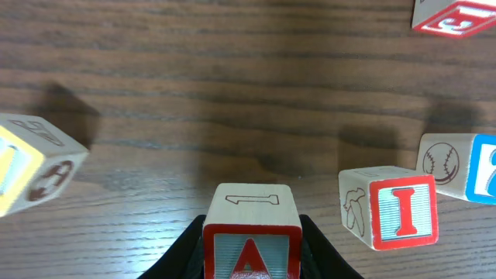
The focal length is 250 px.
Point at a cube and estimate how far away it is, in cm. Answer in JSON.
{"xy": [42, 155], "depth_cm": 9.4}
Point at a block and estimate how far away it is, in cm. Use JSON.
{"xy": [386, 193], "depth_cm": 10.3}
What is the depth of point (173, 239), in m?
0.127
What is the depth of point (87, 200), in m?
0.124
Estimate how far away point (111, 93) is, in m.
0.124
